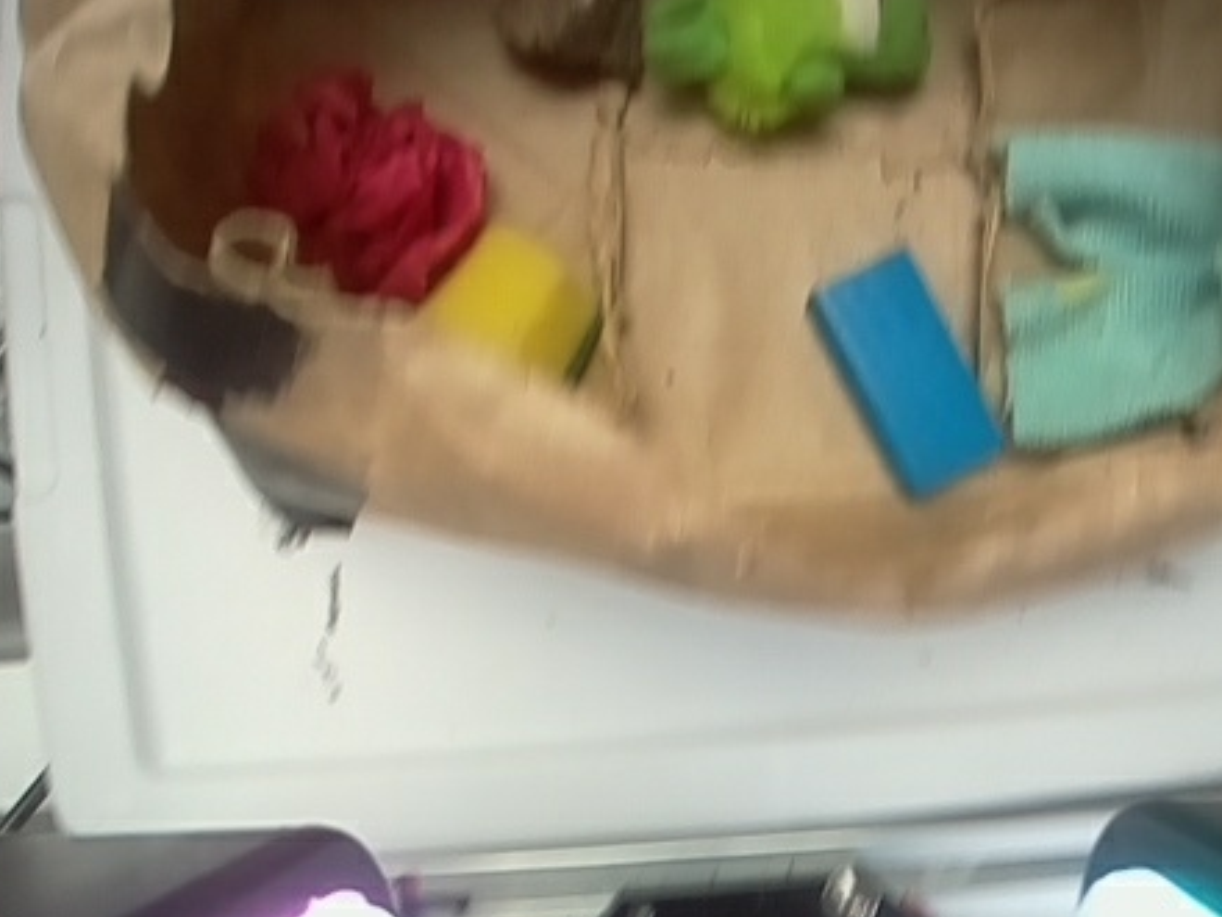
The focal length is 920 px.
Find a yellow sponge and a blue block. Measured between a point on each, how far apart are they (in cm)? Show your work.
Yellow sponge: at (509, 301), depth ~ 21.7 cm
Blue block: at (890, 343), depth ~ 24.8 cm
Difference across the image ~ 9.6 cm
Depth difference = 24.8 - 21.7 = 3.1 cm
Distance = sqrt(difference across the image**2 + depth difference**2) = sqrt(9.6**2 + 3.1**2) = 10.1 cm
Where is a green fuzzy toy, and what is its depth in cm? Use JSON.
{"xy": [809, 9], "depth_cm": 21.8}
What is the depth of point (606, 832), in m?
0.269
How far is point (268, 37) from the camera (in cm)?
24.1
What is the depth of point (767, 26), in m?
0.219
